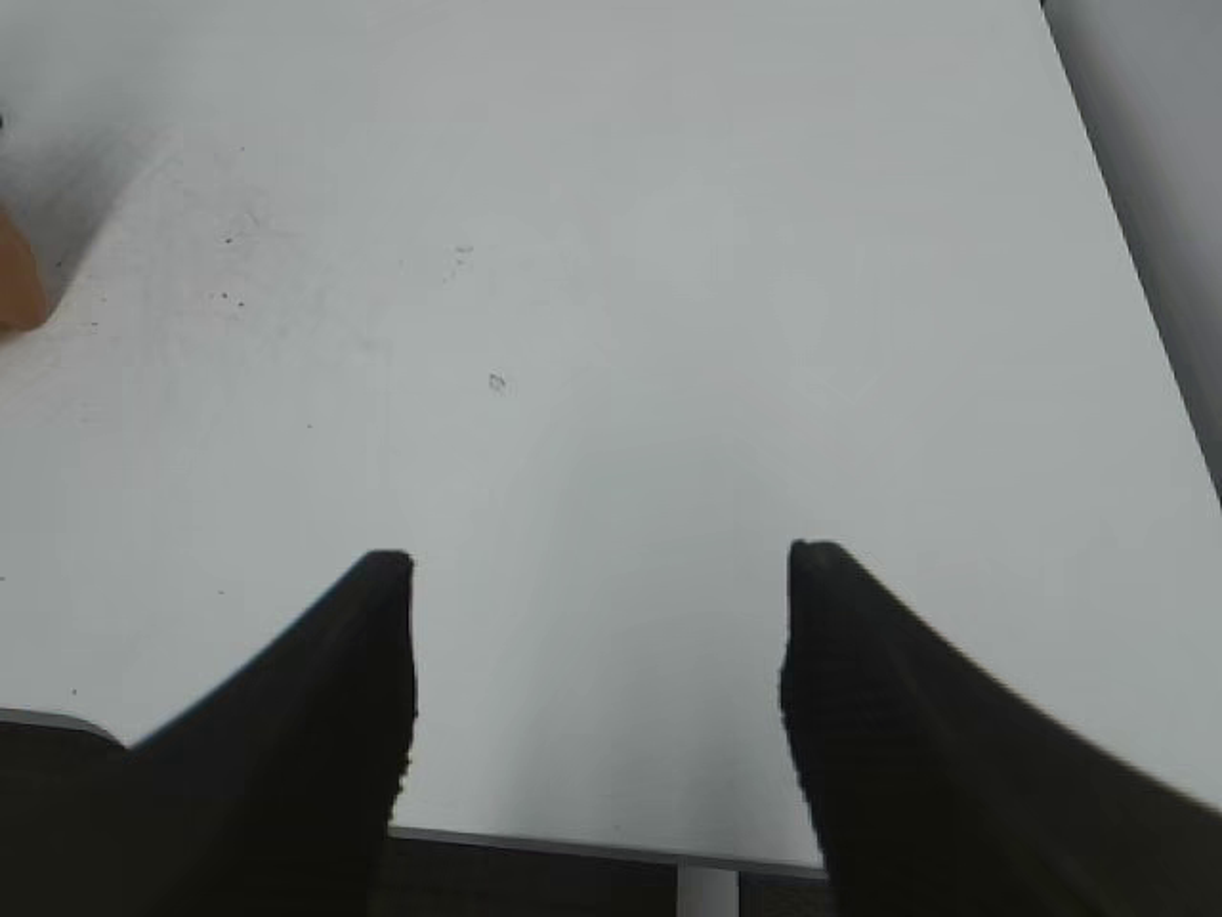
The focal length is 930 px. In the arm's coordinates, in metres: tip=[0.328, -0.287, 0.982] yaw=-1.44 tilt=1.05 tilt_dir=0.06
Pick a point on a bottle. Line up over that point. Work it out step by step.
Bottle: at (14, 279)
Where the gripper would land: (518, 898)
Error right in the image ≈ -0.215 m
Error up in the image ≈ 0.228 m
Image right, in the arm's axes = (cos(yaw), sin(yaw)) = (cos(-1.44), sin(-1.44)) = (0.130, -0.991)
Image up, in the arm's axes = (-sin(yaw), cos(yaw)) = (0.991, 0.130)
Move = error right × image right + error up × image up = -0.215 × (0.130, -0.991) + 0.228 × (0.991, 0.130) = (0.198, 0.243) m
Goal = tip + move = (0.328, -0.287) + (0.198, 0.243) = (0.526, -0.044) m
Length of the move = √(0.198² + 0.243²) = 0.313 m
Lined up already (within 0.02 m)? 0.313 ≥ 0.02, so no
